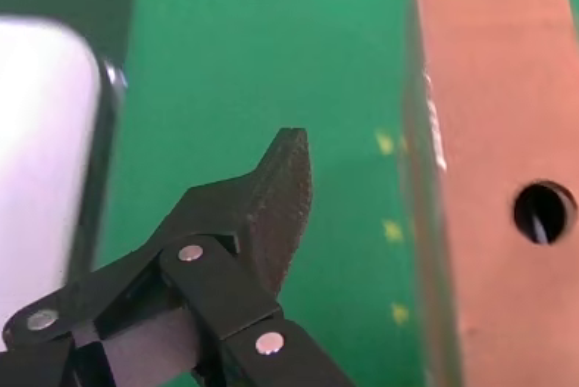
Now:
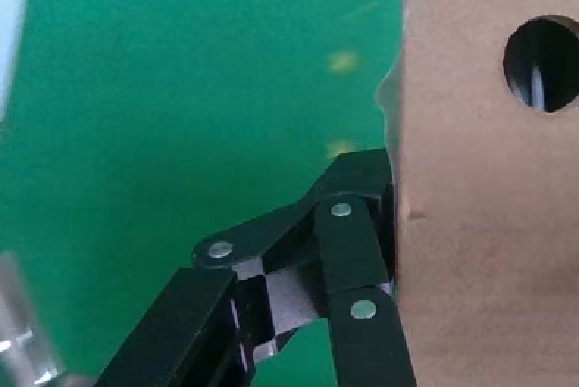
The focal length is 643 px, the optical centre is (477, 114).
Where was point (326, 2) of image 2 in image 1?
[373, 182]
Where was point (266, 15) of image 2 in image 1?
[322, 202]
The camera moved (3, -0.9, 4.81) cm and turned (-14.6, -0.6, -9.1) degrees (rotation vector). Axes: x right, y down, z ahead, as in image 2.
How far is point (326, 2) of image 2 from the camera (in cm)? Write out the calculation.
Match in image 1: (373, 182)
Lens distortion: small
Without the rotation = (373, 182) rotated by (14.6, 0.6, 9.1) degrees = (383, 1)
Disparity in x = 383 - 326 = 57 px
Pixels from centre = 383 - 477 = -94 px
Depth = (focal length * move right - pixels from centre * move ahead) / disparity = (643 * 3 - (-94) * 4.81) / 57 = (1929 - (-452.14)) / 57 = 2381.14 / 57 = 41.8 cm
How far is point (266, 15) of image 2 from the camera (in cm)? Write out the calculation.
Match in image 1: (322, 202)
Lens distortion: small
Without the rotation = (322, 202) rotated by (14.6, 0.6, 9.1) degrees = (330, 13)
Disparity in x = 330 - 266 = 64 px
Pixels from centre = 330 - 477 = -147 px
Depth = (focal length * move right - pixels from centre * move ahead) / disparity = (643 * 3 - (-147) * 4.81) / 64 = (1929 - (-707.07)) / 64 = 2636.07 / 64 = 41.2 cm
